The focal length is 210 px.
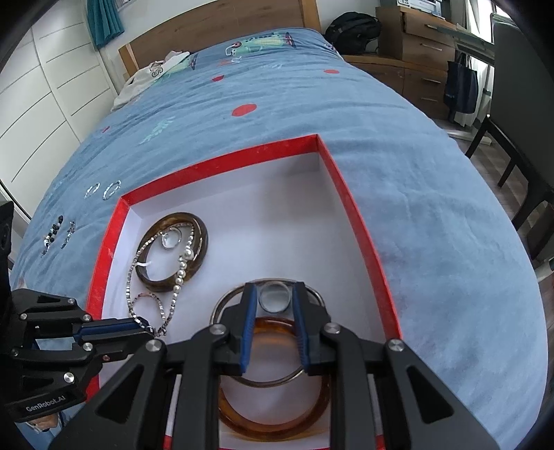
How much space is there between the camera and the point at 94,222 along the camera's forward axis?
0.23 metres

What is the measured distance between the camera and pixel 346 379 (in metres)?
0.05

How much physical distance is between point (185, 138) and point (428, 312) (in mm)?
364

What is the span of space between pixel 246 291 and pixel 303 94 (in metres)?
0.35

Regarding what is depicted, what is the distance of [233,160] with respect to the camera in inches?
6.75

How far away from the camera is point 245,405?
9.4cm

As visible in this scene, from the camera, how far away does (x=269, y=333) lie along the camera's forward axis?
0.12m

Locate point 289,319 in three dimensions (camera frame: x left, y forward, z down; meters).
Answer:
(-0.009, 0.120, 0.051)

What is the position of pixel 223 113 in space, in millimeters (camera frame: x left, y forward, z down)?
(87, 324, -210)

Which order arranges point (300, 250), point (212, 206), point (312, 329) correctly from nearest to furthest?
point (312, 329) → point (300, 250) → point (212, 206)

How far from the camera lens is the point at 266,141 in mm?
226

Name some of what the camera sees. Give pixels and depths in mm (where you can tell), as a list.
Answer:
- amber bangle (274,422)
- dark brown bangle (203,249)
- red-rimmed white box (360,225): 107 mm
- thin silver bangle (222,305)
- silver ring (274,299)

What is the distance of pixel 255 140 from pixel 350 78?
357mm

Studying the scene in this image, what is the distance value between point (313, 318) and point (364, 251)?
0.151 ft

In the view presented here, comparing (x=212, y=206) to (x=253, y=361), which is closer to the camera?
(x=253, y=361)

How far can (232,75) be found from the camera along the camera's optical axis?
1.665ft

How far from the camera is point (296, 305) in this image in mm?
99

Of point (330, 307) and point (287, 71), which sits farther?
point (287, 71)
